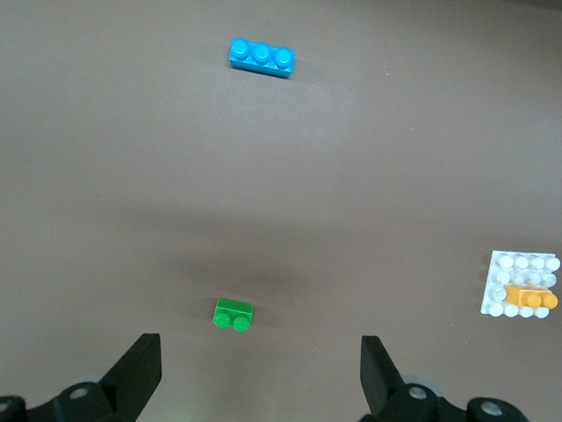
- To get my fingers lined up with the blue brick located at (x=260, y=57), which way and how far do I move sideways, in cm?
- left 2.4 cm
- I want to know the distance between the gripper fingertips and the green brick located at (x=231, y=312). Use cm.
- 42.8 cm
- To aim straight at the blue brick located at (x=260, y=57), how far up or down in the tool frame should the gripper travel, in cm?
- up 26.0 cm
- How far does the TCP still need to travel forward to reach the level of the blue brick located at (x=260, y=57), in cm?
- 35.2 cm
